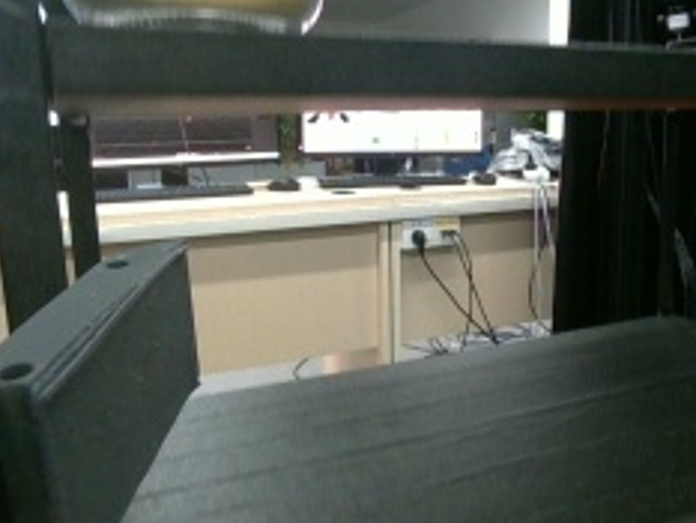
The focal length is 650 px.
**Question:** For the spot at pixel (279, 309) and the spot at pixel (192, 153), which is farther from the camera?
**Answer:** the spot at pixel (192, 153)

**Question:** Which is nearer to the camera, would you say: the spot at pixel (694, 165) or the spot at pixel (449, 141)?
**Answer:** the spot at pixel (694, 165)

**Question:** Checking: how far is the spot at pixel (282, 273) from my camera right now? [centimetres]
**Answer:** 148 centimetres

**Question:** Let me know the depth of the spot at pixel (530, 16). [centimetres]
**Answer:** 491 centimetres

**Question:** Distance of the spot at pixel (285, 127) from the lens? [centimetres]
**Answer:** 176 centimetres

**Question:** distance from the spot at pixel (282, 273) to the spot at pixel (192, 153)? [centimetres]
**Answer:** 47 centimetres

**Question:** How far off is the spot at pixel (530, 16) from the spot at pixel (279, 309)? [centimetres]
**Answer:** 429 centimetres

